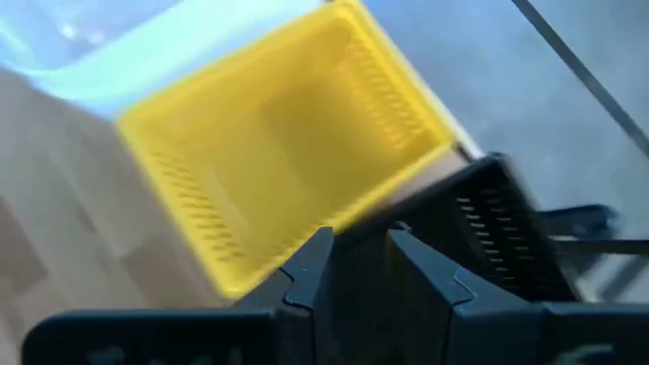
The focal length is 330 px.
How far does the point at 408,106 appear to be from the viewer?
231 millimetres

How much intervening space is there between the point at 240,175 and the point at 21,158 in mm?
174

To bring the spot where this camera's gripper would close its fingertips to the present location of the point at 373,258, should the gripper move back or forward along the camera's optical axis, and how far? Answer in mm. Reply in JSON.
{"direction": "forward", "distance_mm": 173}

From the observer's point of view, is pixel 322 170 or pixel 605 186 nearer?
pixel 322 170

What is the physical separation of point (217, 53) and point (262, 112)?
61 mm

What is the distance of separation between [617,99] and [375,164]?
1.812 metres

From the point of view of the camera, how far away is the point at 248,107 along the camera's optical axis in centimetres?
28.1

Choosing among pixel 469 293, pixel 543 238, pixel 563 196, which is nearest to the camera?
pixel 469 293

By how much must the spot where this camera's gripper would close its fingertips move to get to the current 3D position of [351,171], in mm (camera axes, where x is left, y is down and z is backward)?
(-8, -29, -182)

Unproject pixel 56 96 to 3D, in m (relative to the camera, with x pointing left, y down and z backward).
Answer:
(0.234, -0.074, -0.277)

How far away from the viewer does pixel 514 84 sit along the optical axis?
1431 mm

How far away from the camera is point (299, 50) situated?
0.810 feet

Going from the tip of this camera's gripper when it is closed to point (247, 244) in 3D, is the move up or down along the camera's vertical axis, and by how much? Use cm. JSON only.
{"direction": "down", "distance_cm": 3.2}

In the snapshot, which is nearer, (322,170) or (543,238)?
(543,238)

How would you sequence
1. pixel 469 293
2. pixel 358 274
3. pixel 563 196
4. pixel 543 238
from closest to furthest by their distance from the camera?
pixel 469 293 → pixel 543 238 → pixel 358 274 → pixel 563 196

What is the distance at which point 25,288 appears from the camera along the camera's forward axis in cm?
24.4

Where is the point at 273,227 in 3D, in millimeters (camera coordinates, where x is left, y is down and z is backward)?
(48, 37, -277)

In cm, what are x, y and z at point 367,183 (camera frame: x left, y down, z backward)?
(-3.3, -0.1, -28.9)

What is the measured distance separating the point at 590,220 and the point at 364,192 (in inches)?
8.71

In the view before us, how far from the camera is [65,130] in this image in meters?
0.272

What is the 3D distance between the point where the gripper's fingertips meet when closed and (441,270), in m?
0.038

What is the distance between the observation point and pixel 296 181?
0.287m

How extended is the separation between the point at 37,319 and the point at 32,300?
0.57 inches

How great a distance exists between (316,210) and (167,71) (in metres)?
0.172

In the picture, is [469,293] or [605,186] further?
[605,186]

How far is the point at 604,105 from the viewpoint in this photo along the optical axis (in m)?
1.491

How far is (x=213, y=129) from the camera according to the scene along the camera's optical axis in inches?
10.86
